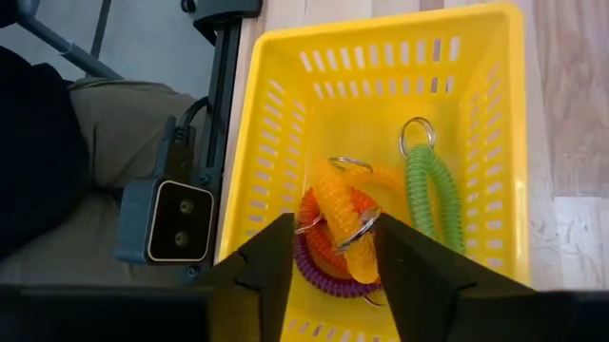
**If the image is rotated 180 degrees, which side of the green coil at (425, 165) does the orange coil at (330, 188) end up on: right or left?**
right

**Which of the image's two halves, right or left, should you print if you want the green coil at (425, 165) out of the print?**
left

